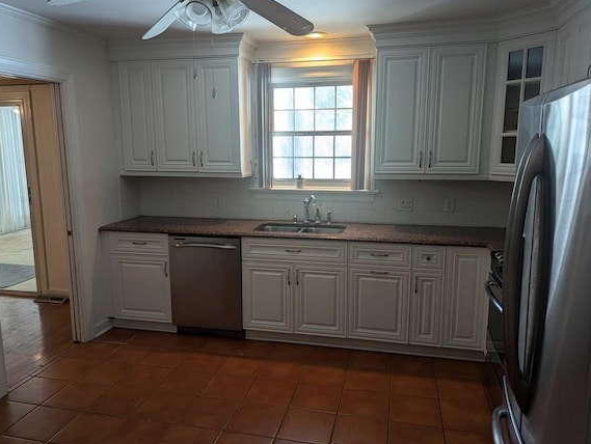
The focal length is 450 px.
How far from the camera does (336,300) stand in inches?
134

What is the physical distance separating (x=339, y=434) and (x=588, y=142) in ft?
6.70

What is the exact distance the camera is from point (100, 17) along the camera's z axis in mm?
3027

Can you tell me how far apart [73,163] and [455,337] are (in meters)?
3.14

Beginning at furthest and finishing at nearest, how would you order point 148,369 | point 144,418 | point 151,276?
1. point 151,276
2. point 148,369
3. point 144,418

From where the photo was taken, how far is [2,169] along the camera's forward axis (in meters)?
7.04

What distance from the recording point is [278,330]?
3514 millimetres

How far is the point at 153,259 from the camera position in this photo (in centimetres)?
368

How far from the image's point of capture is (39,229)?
452 cm

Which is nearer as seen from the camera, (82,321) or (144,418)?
(144,418)

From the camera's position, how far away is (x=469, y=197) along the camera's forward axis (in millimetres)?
3642

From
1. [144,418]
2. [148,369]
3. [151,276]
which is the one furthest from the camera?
[151,276]

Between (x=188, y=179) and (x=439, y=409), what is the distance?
283cm

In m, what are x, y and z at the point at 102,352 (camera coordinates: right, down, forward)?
(-1.48, 1.00, 3.41)

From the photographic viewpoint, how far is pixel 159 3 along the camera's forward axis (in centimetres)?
273

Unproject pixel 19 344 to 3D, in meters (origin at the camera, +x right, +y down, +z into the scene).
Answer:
(-2.20, 0.98, 3.53)

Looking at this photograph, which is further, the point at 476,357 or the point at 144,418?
the point at 476,357

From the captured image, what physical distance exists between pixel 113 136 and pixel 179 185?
2.34 ft

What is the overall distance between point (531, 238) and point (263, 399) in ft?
6.89

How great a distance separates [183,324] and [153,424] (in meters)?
1.21

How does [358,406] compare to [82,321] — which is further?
[82,321]

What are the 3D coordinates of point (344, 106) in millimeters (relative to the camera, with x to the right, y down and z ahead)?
(425, -1006, 3873)

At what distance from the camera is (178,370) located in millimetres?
3132
